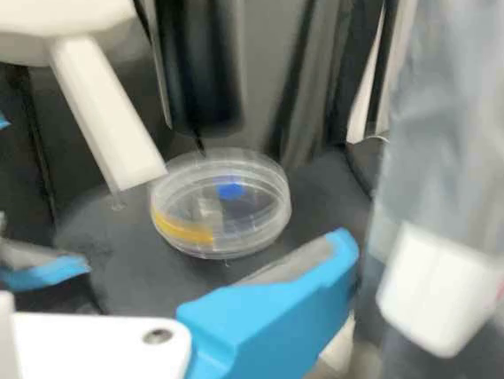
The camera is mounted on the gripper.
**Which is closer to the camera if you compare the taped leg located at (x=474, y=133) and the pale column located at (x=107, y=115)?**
The taped leg

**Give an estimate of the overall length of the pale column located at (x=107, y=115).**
142 millimetres

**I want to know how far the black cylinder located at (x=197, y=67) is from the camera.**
193 millimetres

